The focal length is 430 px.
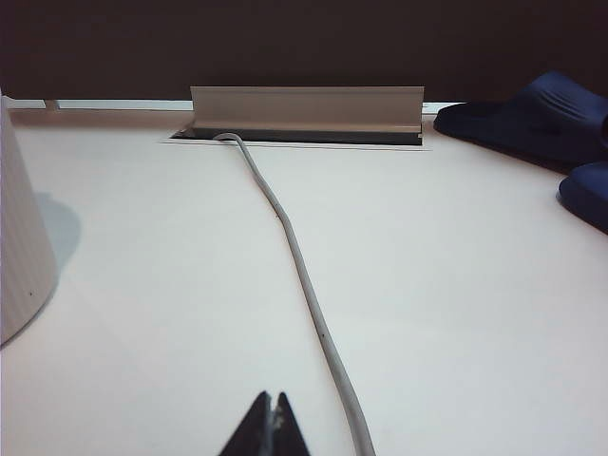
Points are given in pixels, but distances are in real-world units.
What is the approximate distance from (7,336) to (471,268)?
35.4 cm

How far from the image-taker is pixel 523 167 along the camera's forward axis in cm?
52.1

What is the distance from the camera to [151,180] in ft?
1.776

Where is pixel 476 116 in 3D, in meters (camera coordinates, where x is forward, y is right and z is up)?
(0.591, 0.227, 0.150)

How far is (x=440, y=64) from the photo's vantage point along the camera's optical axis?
2.116 feet

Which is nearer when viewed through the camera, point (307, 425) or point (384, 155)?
point (307, 425)

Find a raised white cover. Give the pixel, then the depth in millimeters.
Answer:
(306,108), 687 millimeters

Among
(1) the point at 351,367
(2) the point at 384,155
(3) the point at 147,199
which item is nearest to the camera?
(1) the point at 351,367

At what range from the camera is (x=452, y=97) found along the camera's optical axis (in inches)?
26.28

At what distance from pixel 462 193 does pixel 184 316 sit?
317 mm

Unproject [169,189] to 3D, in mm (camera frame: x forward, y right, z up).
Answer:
(515, -166, 44)

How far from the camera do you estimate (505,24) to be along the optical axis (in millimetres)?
600

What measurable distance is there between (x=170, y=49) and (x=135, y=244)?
441 millimetres

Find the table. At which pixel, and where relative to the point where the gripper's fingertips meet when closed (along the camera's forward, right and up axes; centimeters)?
(456, 314), offset (21.7, 11.5, -2.7)

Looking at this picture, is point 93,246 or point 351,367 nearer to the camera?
point 351,367

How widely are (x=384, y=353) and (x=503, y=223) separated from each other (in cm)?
20.7

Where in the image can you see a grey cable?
(304, 275)

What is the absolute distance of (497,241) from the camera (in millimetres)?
390

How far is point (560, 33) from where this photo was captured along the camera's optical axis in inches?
23.30

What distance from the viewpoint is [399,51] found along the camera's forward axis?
2.124 feet

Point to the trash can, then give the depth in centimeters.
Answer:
(19, 257), 30.0 centimeters
